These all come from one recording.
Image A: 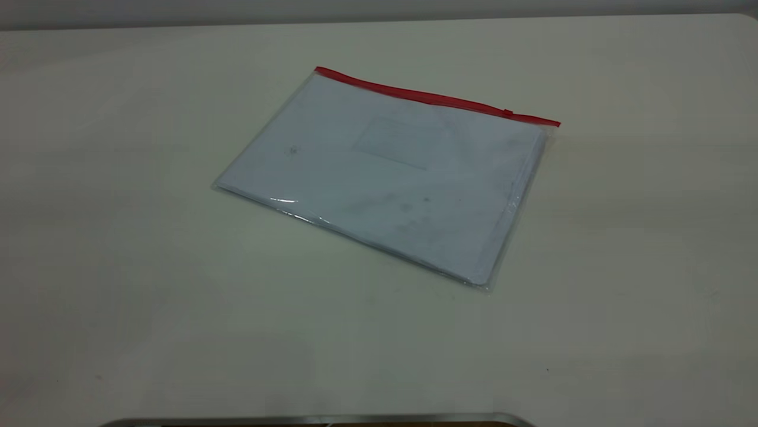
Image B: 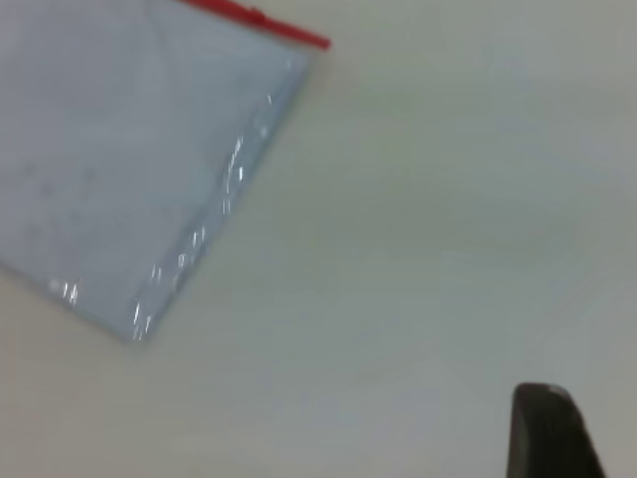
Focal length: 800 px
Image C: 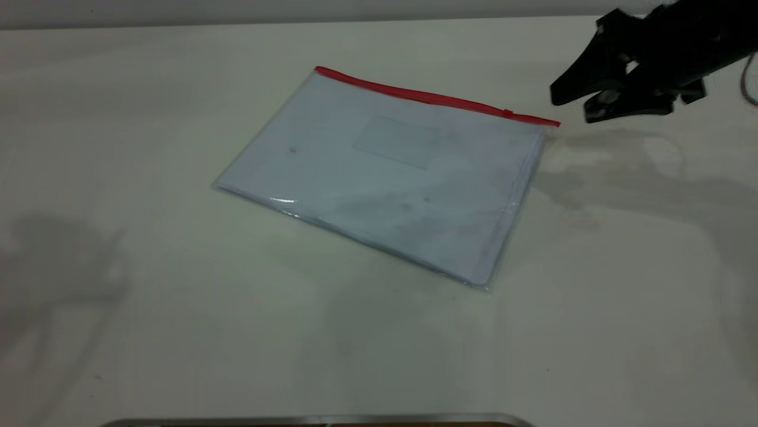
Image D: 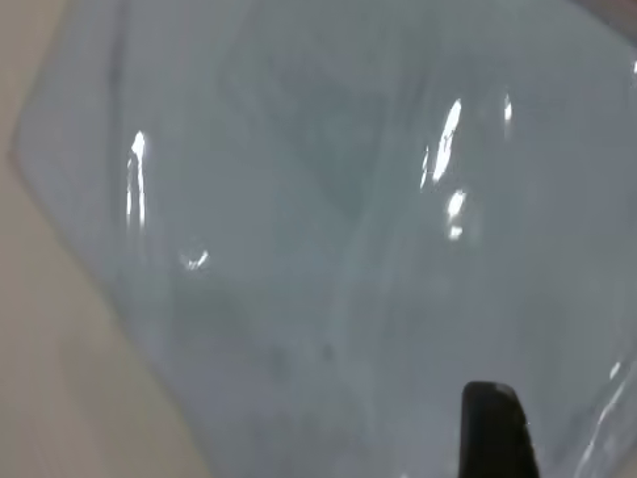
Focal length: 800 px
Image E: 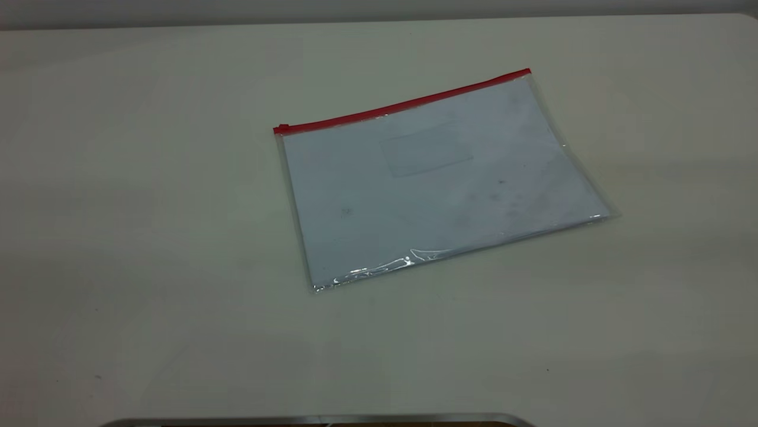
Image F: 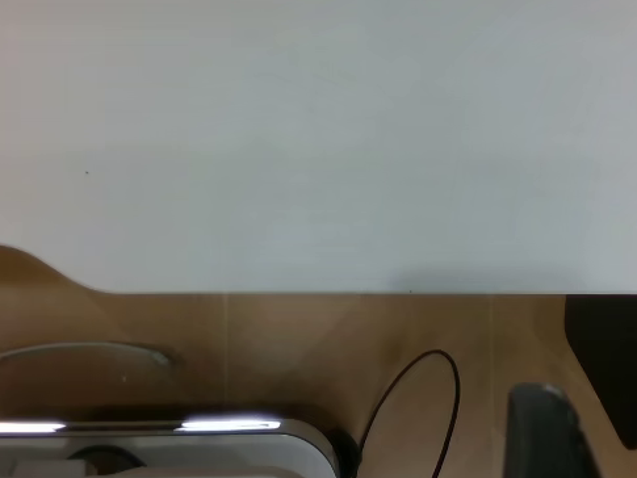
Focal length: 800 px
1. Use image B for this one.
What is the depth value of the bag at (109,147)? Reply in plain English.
From where the picture was taken, the bag at (109,147) is about 0.543 meters away.
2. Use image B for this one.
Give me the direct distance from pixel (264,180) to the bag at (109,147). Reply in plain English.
distance from pixel (264,180) to the bag at (109,147) is roughly 0.109 meters
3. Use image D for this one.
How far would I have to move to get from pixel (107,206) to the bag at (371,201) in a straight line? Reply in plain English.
From pixel (107,206) to the bag at (371,201) it is 0.157 meters.
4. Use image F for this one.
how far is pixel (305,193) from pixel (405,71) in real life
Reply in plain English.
A straight line from pixel (405,71) to pixel (305,193) would be 0.082 meters long.
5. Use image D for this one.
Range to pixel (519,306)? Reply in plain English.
The range from the camera to pixel (519,306) is 0.245 meters.
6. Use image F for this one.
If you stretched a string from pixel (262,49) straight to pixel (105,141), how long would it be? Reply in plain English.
Measured point to point, pixel (262,49) and pixel (105,141) are 0.094 meters apart.
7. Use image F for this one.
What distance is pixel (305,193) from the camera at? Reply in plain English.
From the lens, pixel (305,193) is about 0.415 meters away.
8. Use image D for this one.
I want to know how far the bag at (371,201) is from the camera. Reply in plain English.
From the lens, the bag at (371,201) is about 0.284 meters away.
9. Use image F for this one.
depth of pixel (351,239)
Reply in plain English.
The camera's distance to pixel (351,239) comes out to 0.414 meters.
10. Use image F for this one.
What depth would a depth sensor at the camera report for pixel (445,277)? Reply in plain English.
Pixel (445,277) lies at roughly 0.413 meters from the camera.
